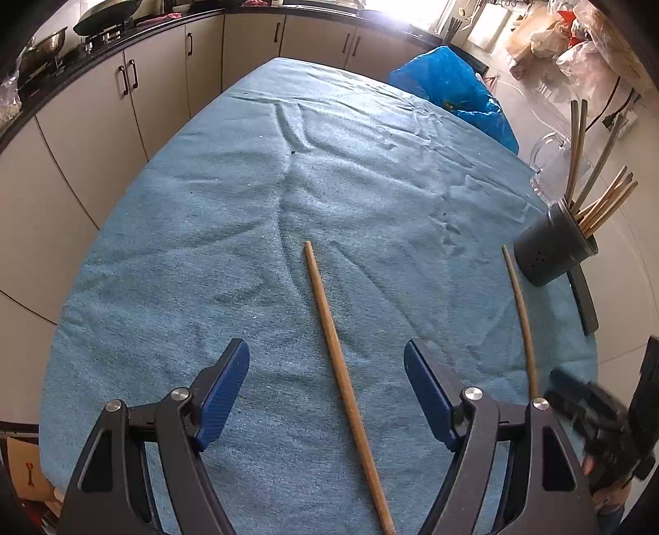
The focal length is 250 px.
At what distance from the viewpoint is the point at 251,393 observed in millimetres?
132

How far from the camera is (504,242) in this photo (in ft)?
0.84

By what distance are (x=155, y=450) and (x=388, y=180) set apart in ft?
0.98

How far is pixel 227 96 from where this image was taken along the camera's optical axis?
25.9 cm

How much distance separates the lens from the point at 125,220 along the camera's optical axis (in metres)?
0.15

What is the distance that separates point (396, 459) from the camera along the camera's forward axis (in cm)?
13.0

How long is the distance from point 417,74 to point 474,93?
8.32 inches

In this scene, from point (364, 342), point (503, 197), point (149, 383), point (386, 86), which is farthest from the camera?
point (386, 86)

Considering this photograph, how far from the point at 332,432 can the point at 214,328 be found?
9.6cm

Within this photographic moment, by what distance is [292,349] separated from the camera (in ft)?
0.49

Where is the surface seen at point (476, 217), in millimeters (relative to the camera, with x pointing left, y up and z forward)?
(-177, 69, 258)

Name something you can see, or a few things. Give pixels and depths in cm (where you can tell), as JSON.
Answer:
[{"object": "clear glass jug", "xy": [550, 165]}, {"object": "flat dark strip", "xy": [583, 301]}, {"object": "dark grey cylindrical utensil holder", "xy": [554, 251]}, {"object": "blue plastic bag", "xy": [453, 91], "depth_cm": 55.1}, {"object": "wrinkled teal-blue cloth", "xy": [255, 214], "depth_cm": 18.6}]

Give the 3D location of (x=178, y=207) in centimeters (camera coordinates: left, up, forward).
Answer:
(11.9, 5.5, 17.2)

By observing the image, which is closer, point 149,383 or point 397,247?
point 149,383

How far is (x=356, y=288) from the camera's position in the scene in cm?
18.0

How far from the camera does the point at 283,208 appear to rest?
0.639 ft

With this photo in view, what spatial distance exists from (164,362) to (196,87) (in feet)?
4.68

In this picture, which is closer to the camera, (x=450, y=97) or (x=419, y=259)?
(x=419, y=259)
